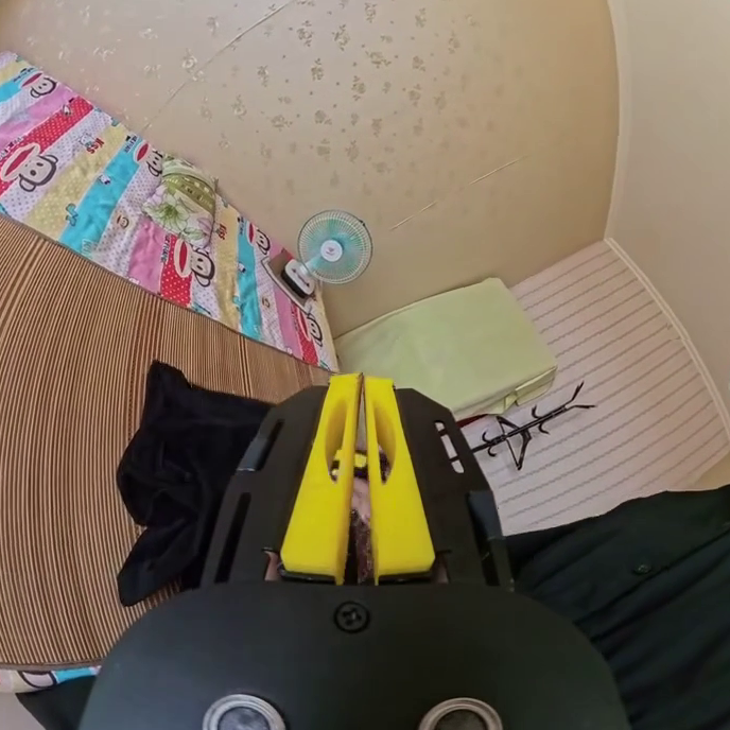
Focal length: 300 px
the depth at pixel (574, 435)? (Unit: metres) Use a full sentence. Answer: In camera coordinates, pixel (574, 435) has a depth of 1.84 m.
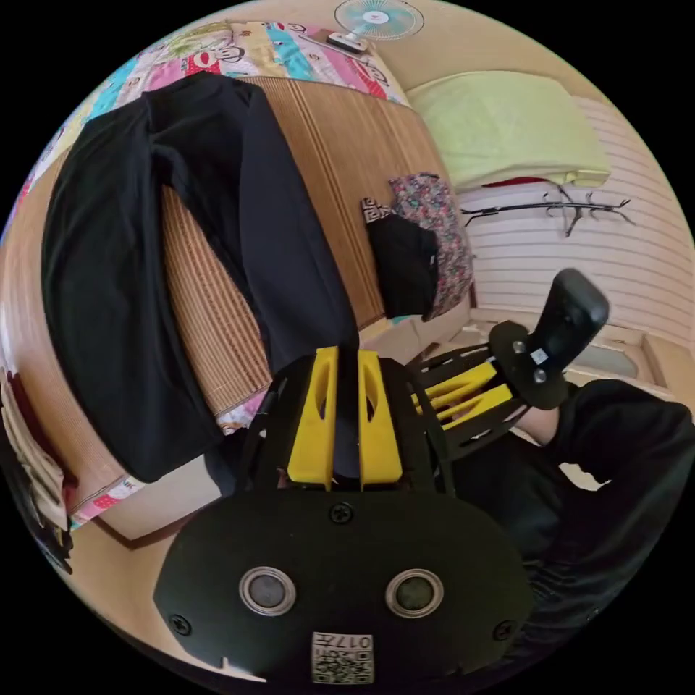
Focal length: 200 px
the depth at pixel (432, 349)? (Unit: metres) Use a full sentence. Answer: In camera coordinates, pixel (432, 349) has a depth of 1.73 m.
